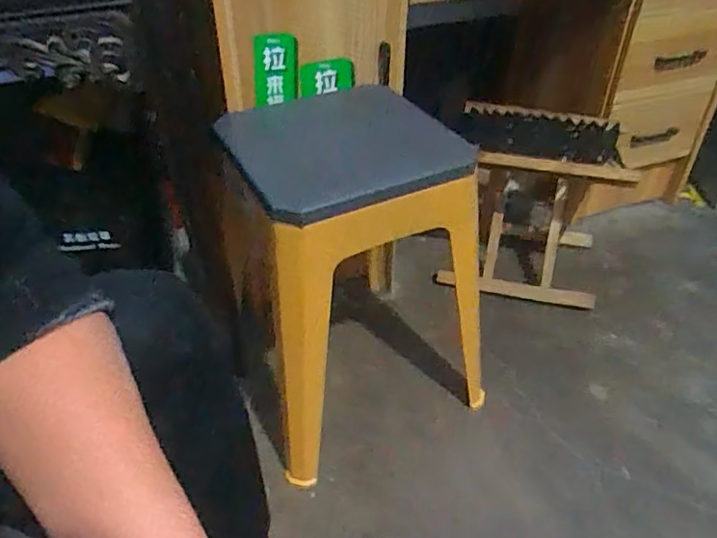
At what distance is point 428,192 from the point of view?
746mm

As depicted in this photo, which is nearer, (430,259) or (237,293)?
(237,293)

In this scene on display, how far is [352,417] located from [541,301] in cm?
48.6

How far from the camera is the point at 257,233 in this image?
0.862 m

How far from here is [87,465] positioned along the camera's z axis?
12.59 inches

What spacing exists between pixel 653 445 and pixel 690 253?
22.58 inches

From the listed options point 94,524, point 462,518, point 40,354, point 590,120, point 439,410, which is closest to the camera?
point 94,524

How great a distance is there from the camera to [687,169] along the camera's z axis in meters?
1.470

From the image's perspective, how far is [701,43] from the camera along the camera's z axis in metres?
1.258

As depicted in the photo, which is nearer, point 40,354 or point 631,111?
point 40,354

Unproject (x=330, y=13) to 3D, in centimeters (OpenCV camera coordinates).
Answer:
(-5.1, -45.6, 107.9)

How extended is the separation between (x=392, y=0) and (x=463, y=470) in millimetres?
800

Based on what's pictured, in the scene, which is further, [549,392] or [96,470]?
[549,392]

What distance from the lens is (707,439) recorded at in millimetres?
1000

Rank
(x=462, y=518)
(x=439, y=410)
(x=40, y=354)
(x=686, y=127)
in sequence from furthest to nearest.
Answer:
(x=686, y=127)
(x=439, y=410)
(x=462, y=518)
(x=40, y=354)

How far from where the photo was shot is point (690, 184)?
1.545 metres

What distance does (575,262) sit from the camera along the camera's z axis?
137.0cm

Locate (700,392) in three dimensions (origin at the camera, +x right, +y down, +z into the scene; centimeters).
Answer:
(60.7, 22.0, 107.2)

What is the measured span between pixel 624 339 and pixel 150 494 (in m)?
1.053

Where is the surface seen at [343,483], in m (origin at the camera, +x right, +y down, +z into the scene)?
(-0.023, 0.331, 0.930)

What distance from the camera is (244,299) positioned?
90.9 cm

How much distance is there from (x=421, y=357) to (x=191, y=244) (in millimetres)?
478

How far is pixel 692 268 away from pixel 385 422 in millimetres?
806
